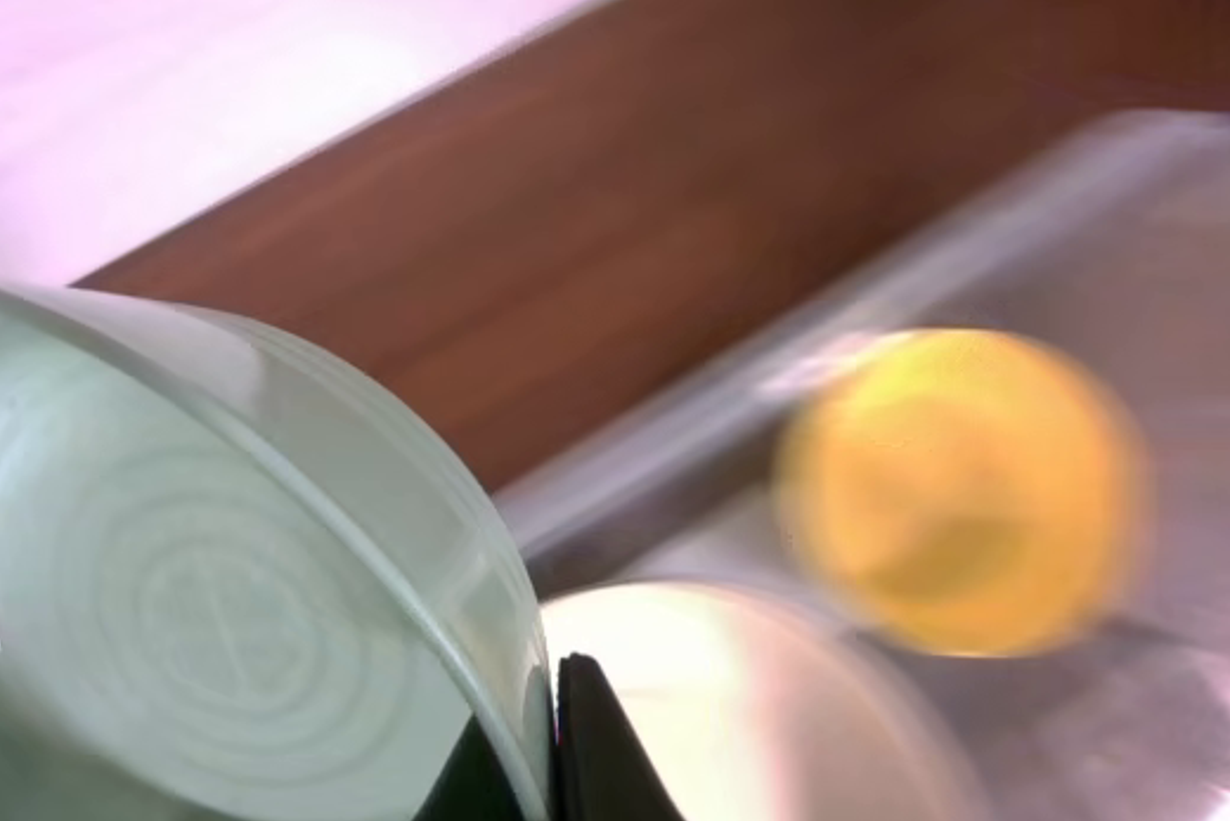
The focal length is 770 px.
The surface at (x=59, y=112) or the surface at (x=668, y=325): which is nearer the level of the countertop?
the surface at (x=668, y=325)

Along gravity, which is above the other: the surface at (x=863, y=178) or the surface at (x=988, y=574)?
the surface at (x=988, y=574)

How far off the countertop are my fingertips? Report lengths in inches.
9.6 in

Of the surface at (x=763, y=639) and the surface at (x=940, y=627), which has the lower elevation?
the surface at (x=940, y=627)

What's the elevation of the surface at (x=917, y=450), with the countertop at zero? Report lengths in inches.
1.0 in

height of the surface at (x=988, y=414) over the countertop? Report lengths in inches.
1.1 in

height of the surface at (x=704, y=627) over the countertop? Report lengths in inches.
2.2 in

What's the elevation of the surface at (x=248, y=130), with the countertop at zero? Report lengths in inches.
1.0 in

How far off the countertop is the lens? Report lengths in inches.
13.5 in

